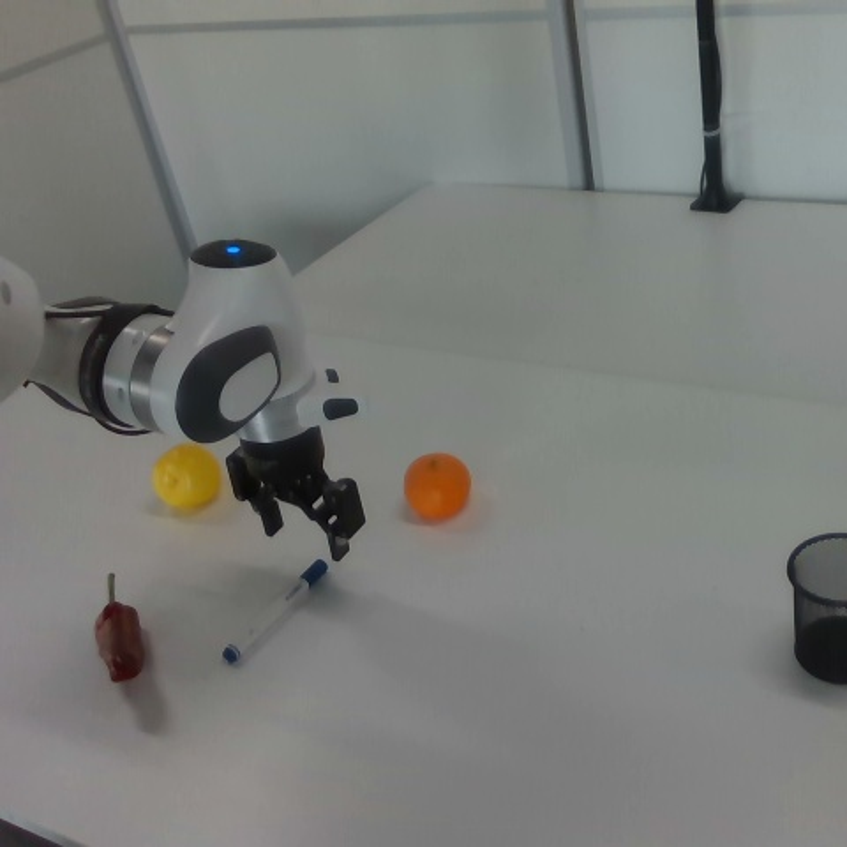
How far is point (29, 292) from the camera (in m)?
0.67
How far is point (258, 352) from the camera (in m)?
0.88
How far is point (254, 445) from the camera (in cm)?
100.1
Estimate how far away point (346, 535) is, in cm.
106.3
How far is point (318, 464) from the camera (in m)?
1.04
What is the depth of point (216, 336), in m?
0.86
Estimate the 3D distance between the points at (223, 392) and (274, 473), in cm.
17.5
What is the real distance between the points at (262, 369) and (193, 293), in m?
0.08
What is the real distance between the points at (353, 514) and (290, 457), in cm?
9.7
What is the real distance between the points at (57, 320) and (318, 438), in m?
0.27
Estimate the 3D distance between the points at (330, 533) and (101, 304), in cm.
31.2
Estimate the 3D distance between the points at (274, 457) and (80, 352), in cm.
20.3
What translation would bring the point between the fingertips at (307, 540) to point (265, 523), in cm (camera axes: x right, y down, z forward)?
-4.3, -1.9, -0.4
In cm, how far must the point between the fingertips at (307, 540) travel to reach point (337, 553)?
4.8
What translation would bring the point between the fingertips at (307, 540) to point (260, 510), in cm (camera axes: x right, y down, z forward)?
-4.6, -3.3, -1.3
